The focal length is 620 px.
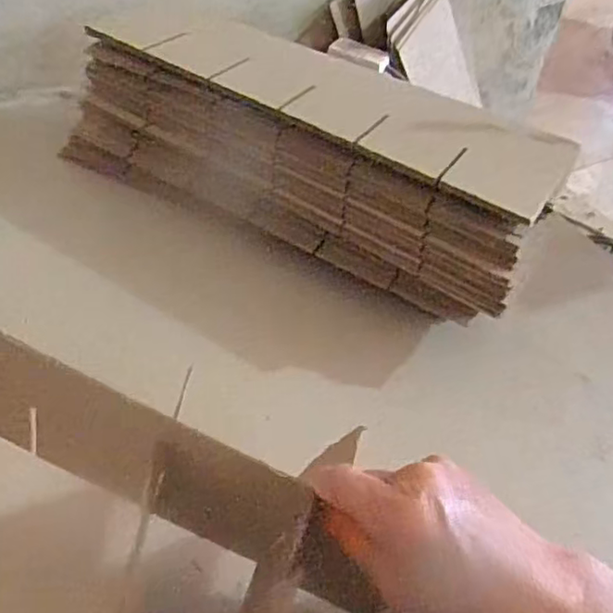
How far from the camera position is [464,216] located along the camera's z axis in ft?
1.631

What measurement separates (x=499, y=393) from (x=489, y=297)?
8.4cm

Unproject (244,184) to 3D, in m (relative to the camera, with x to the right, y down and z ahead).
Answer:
(-0.058, -0.114, 0.585)

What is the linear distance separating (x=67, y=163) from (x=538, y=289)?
52.0cm

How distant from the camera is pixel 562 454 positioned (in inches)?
19.88

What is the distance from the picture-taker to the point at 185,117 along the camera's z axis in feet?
1.933

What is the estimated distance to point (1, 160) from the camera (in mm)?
687

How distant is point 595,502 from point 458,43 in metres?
0.820

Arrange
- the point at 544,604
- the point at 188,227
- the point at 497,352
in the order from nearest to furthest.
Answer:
1. the point at 544,604
2. the point at 497,352
3. the point at 188,227

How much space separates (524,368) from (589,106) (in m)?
1.441

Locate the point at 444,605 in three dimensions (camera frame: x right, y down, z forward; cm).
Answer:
(5.8, 12.5, 26.1)

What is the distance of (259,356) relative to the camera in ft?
1.993

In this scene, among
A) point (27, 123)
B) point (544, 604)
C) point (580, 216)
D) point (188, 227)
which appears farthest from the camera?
point (580, 216)

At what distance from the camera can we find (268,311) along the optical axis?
1.990 ft

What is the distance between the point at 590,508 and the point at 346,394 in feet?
0.683

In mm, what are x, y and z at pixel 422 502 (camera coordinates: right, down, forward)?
(48, 81, 259)

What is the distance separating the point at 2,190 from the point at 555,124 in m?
1.549

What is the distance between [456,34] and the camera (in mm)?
1031

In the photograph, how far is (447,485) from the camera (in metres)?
0.274

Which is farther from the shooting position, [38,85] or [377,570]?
[38,85]

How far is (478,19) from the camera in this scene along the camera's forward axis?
1.057 metres

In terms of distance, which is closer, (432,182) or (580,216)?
(432,182)

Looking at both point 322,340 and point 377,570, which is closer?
point 377,570
